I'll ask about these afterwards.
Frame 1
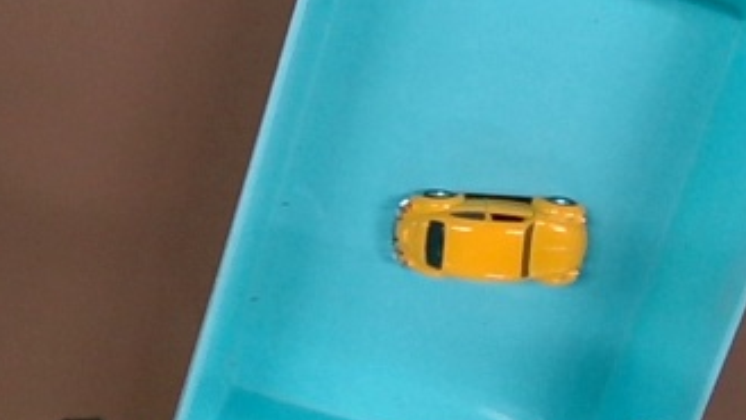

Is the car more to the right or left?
Right.
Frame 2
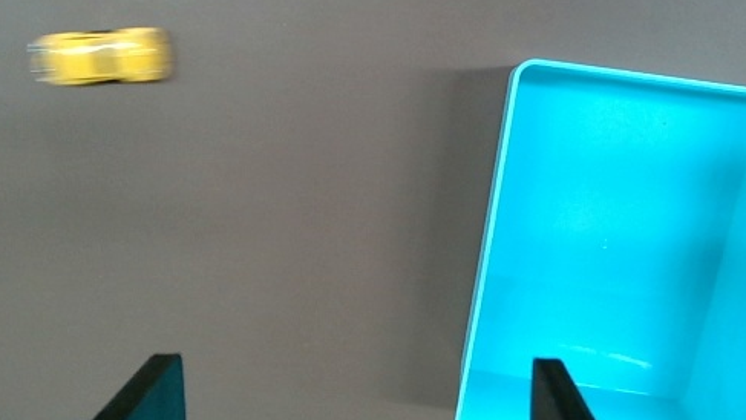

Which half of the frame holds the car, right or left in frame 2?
Left.
